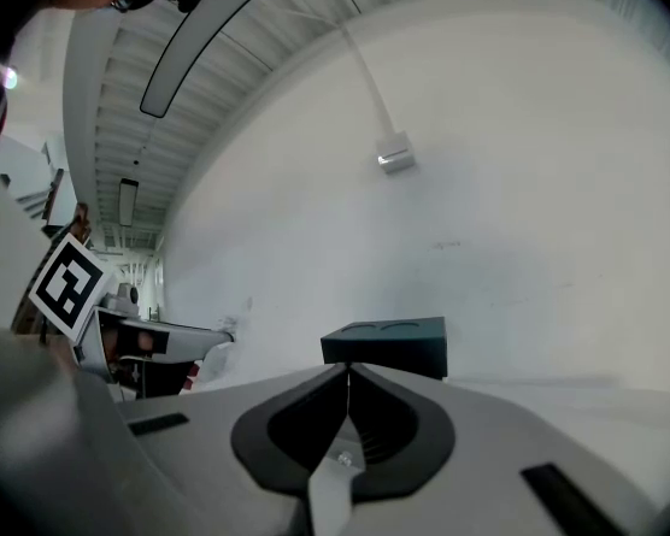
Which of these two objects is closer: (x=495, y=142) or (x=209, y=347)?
(x=209, y=347)

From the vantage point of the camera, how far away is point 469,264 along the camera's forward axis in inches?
13.29

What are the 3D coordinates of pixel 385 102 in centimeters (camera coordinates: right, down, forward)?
(15.0, -52.5, 44.8)

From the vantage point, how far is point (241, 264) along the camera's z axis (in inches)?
31.69

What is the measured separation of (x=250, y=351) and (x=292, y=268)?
477mm

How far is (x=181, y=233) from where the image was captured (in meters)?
1.521

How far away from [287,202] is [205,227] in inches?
33.56

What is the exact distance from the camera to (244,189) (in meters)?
0.838

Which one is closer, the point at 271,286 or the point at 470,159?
the point at 470,159

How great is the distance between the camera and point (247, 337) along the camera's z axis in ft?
2.530

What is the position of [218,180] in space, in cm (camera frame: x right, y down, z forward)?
(-78.5, -58.8, 105.2)

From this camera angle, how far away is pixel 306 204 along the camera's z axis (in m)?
0.596

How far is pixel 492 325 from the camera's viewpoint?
0.302 m

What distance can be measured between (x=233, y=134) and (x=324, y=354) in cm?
147.7

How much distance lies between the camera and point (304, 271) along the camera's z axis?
0.588 meters

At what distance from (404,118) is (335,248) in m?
0.437

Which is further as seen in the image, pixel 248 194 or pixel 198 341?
pixel 248 194

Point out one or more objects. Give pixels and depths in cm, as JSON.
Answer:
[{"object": "lid", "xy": [389, 341], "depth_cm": 28.4}]
